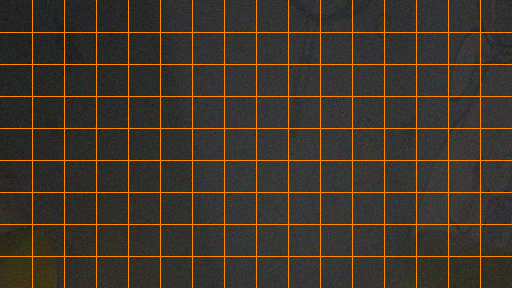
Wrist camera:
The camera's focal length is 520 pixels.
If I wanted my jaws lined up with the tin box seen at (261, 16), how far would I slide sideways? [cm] From here, 0.3 cm right.
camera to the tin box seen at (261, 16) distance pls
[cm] Around 5.0 cm.
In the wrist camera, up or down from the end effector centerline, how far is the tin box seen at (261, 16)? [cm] I'd say 5.4 cm up.
